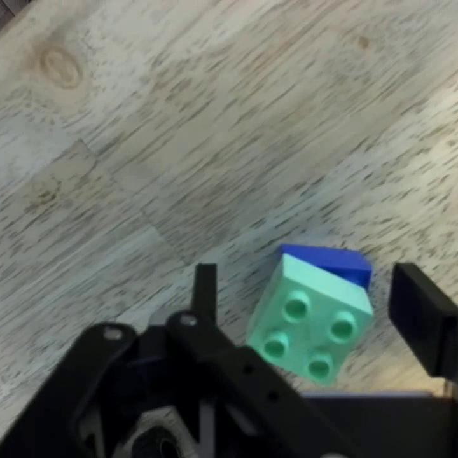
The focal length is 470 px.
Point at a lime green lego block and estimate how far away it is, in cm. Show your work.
Pixel: (312, 317)
Edges: (288, 369), (332, 273)
Size in the image = sqrt((332 - 288)**2 + (369 - 273)**2) = 106 px
Actual size ~ 3.5 cm
Distance from the camera = focal length * actual size / size in the image = 470 * 3.5 / 106 = 15.5 cm
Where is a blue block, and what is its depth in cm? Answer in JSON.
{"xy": [341, 261], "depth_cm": 16.8}
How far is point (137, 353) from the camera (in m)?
0.12
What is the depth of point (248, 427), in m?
0.08
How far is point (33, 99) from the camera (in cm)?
16.3
